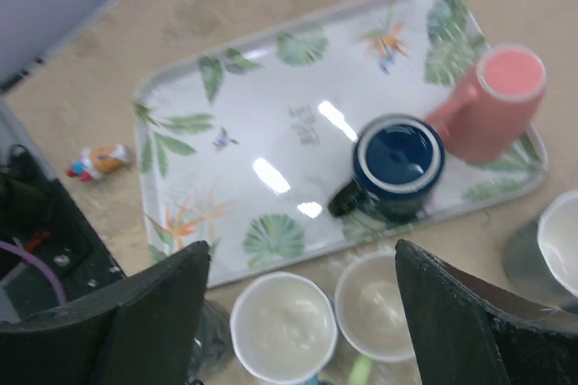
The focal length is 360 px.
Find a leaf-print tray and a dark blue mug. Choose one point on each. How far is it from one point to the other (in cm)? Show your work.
Leaf-print tray: at (254, 112), depth ≈ 45.8 cm
Dark blue mug: at (399, 150), depth ≈ 32.3 cm
Gap in the image plane ≈ 16.3 cm
Depth gap = 45.8 − 32.3 = 13.5 cm
Total distance = √(gap in the image plane² + depth gap²) = √(16.3² + 13.5²) = 21.2 cm
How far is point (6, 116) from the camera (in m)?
0.533
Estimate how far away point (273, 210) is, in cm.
41.6
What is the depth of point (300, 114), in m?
0.446
